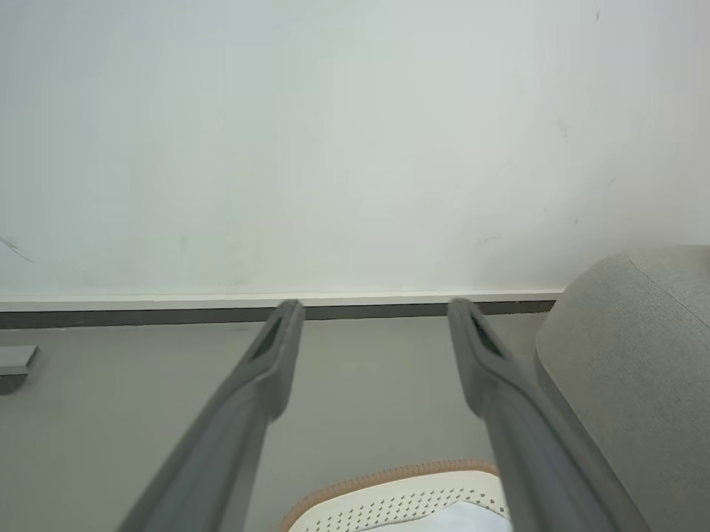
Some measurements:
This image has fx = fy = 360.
### Need to know the nearer one: point <537, 454> or point <16, 205>.
1. point <16, 205>
2. point <537, 454>
2

### Need to know the nearer one: point <405, 207> or point <652, 350>.
1. point <652, 350>
2. point <405, 207>
1

### Need to know the nearer one: point <70, 471> or point <248, 258>.
1. point <248, 258>
2. point <70, 471>
2

### Could you estimate how far point <133, 171> is from the camera?
1. 29.0 cm
2. 55.3 cm
2

### Distance between point <16, 205> and point <537, 454> please
1. 74.7 cm
2. 131.3 cm
3. 24.1 cm
4. 42.4 cm
1

### Please estimate how far point <133, 171> lies from point <652, 350>.
1. 142.4 cm
2. 76.1 cm
2

